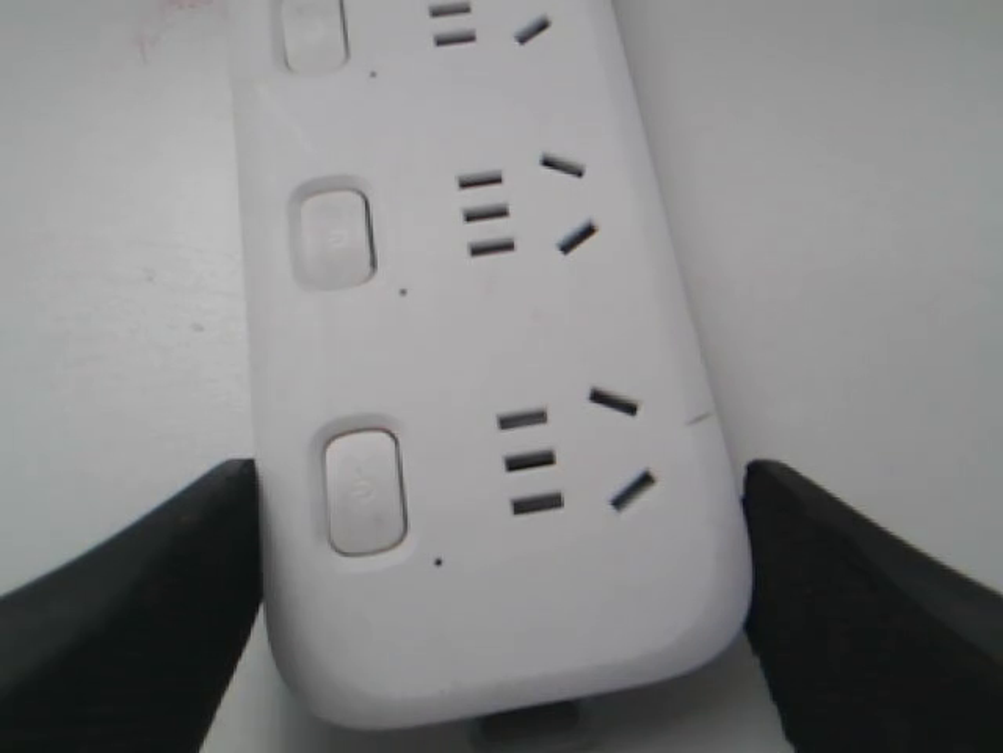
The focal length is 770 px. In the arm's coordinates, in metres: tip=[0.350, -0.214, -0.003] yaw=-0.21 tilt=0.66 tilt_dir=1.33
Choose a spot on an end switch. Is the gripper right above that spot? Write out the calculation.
End switch: at (365, 491)
Where the gripper would land: (509, 547)
Offset right in the image ≈ -0.021 m
Offset up in the image ≈ 0.007 m
Image right, in the arm's axes = (cos(yaw), sin(yaw)) = (cos(-0.21), sin(-0.21)) = (0.978, -0.208)
Image up, in the arm's axes = (-sin(yaw), cos(yaw)) = (0.208, 0.978)
Move = offset right * image right + offset up * image up = -0.021 * (0.978, -0.208) + 0.007 * (0.208, 0.978) = (-0.019, 0.011) m
Goal = tip + move = (0.350, -0.214) + (-0.019, 0.011) = (0.331, -0.203) m
Length of the move = sqrt((-0.019)^2 + 0.011^2) = 0.022 m
Lined up (within 0.02 m)? 0.022 >= 0.02, so no
